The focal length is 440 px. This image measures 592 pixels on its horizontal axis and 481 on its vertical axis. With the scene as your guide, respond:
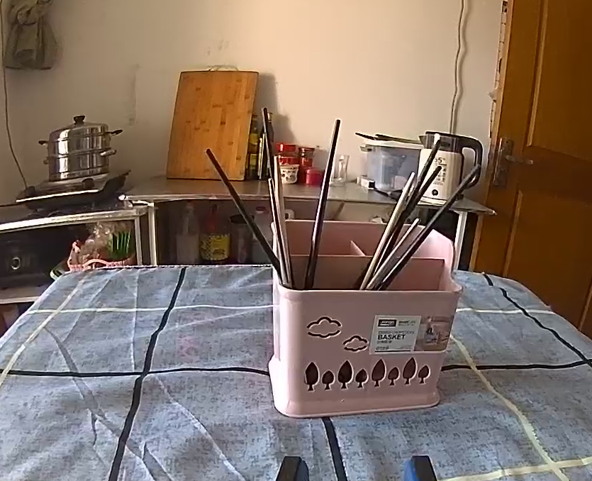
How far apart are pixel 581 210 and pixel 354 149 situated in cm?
96.4

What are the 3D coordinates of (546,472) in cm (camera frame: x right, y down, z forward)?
(18.9, 16.7, 25.5)

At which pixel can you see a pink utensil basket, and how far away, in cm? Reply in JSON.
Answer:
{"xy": [359, 348], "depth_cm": 32.9}

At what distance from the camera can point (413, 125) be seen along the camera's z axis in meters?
1.75

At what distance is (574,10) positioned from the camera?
4.242 feet

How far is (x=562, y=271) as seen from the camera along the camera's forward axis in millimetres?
1582

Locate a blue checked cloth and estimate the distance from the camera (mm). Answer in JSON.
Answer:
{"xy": [82, 463], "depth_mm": 262}

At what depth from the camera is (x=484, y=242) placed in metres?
1.52

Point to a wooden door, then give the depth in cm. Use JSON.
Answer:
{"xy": [571, 121], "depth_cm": 141.2}

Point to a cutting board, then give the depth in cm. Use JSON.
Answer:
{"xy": [213, 125], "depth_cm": 163.9}

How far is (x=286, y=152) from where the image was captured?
1683 millimetres

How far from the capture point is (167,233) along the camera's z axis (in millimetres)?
1561

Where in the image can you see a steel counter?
[309, 199]

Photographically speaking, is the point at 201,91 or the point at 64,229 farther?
the point at 201,91

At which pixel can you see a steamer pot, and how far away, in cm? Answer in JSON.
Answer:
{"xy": [76, 150], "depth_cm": 135.0}

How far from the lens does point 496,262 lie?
1548 mm

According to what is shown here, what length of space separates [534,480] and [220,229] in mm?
1513

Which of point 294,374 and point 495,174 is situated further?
point 495,174

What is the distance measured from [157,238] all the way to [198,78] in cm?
68.8

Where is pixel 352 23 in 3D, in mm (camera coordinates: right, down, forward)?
(189, -912, 1634)

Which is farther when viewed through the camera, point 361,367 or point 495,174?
point 495,174

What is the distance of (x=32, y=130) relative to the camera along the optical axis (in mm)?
1588

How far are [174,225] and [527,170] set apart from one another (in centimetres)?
132.3
